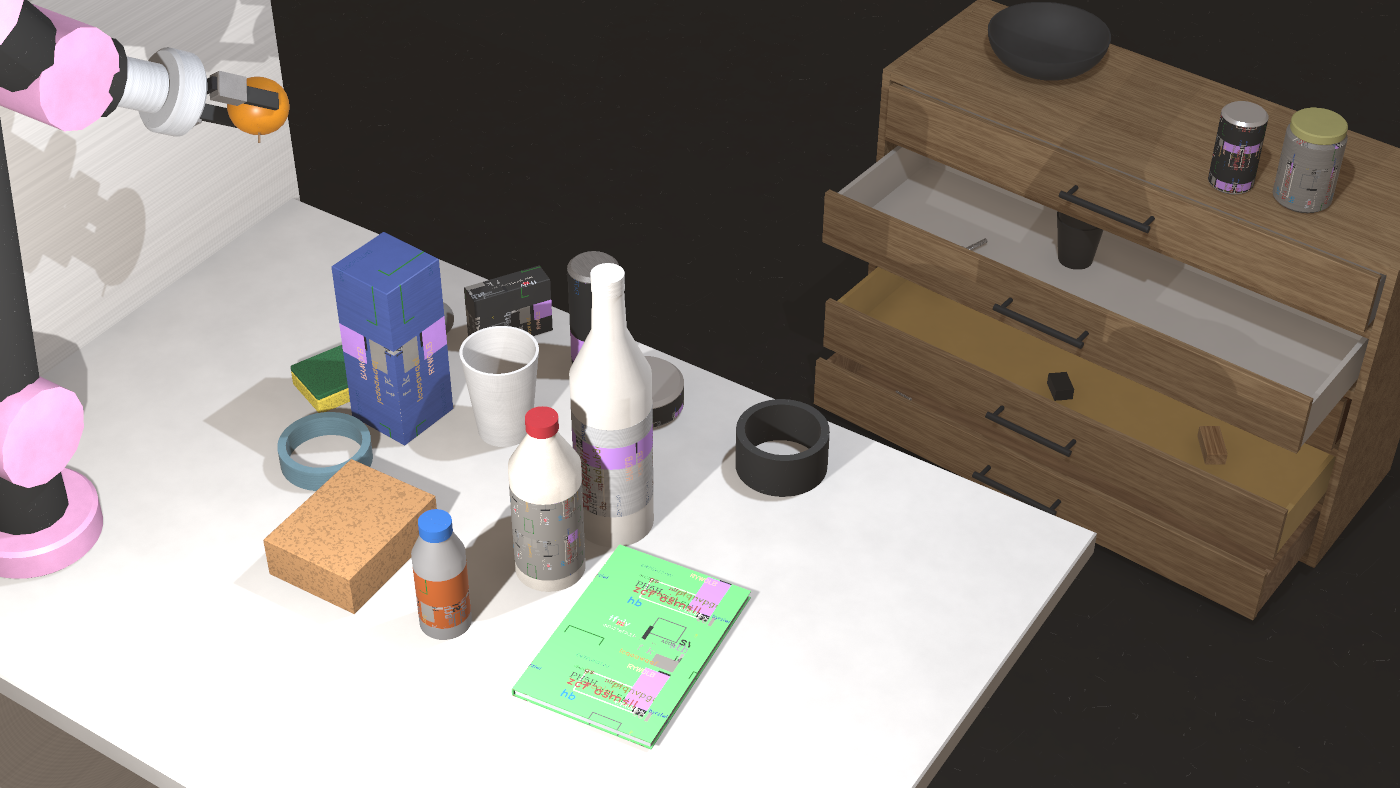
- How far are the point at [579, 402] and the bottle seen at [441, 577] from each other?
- 0.20 m.
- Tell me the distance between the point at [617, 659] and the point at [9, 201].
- 0.66 m.
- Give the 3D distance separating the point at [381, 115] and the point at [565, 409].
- 2.19 m.
